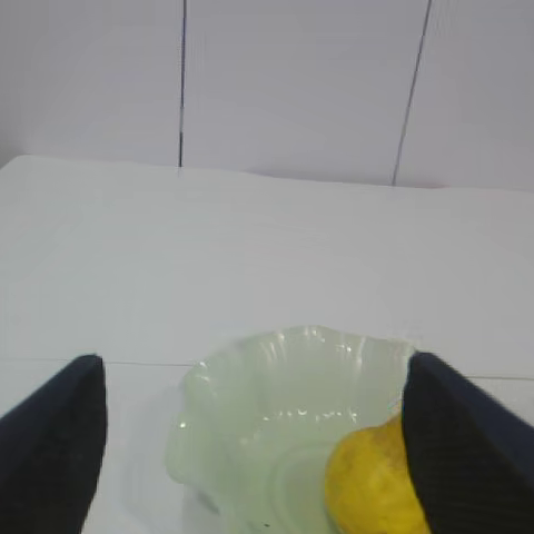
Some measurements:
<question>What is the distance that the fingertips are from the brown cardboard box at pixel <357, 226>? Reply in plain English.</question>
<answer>I'd need a view that shows the brown cardboard box, and this one doesn't.</answer>
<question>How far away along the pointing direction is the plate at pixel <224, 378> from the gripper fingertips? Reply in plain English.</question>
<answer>Projected onto the approach axis, the distance from the fingertips to the plate at pixel <224, 378> comes to 20.5 centimeters.</answer>
